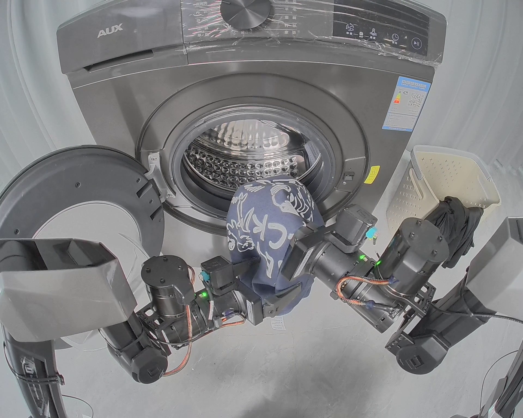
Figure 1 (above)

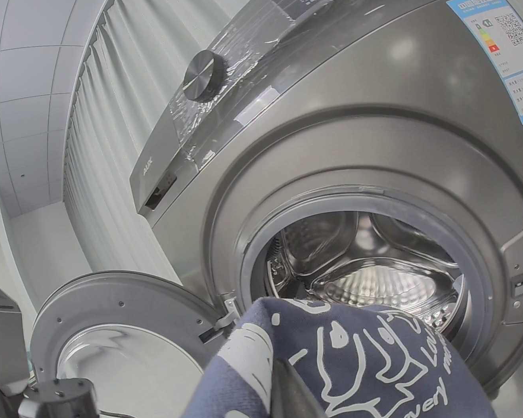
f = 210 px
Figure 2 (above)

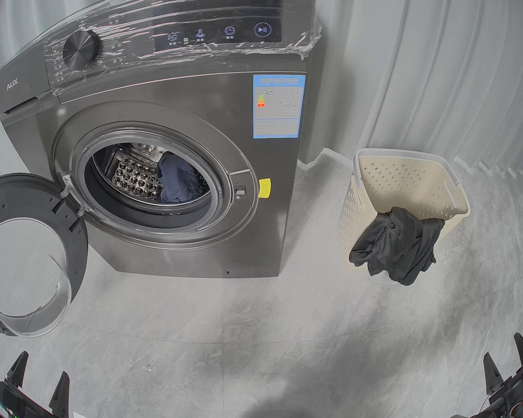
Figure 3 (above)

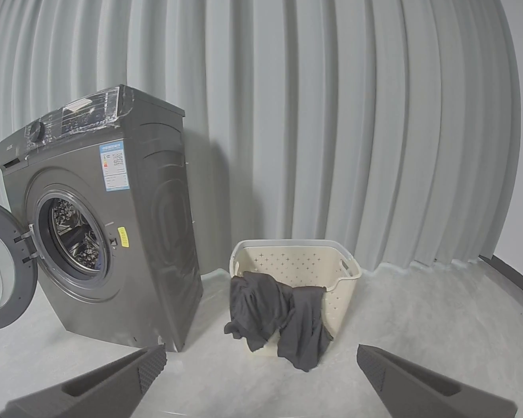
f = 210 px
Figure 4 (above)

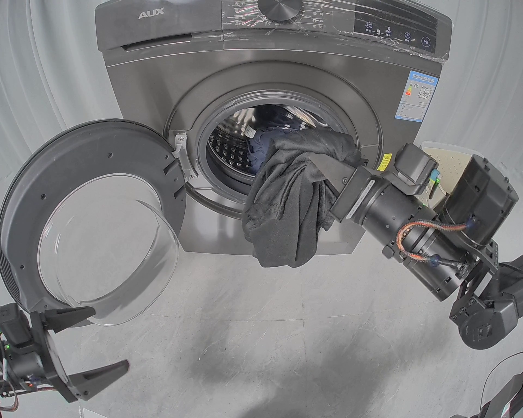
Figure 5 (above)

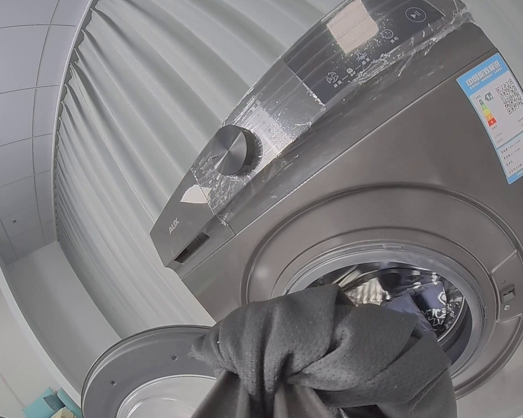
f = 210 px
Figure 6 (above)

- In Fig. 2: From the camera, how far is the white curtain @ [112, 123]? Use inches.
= 51.5
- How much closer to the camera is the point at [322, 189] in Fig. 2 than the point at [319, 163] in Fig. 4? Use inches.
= 29.1
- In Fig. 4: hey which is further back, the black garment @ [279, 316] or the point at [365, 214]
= point at [365, 214]
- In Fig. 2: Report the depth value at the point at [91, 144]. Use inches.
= 64.1
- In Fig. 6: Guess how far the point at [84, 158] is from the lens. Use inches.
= 56.2
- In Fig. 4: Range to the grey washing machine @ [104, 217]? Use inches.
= 17.7
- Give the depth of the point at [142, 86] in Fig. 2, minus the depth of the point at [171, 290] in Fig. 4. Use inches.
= 17.4
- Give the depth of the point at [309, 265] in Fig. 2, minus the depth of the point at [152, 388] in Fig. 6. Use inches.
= 12.7
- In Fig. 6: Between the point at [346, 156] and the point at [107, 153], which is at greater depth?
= point at [107, 153]
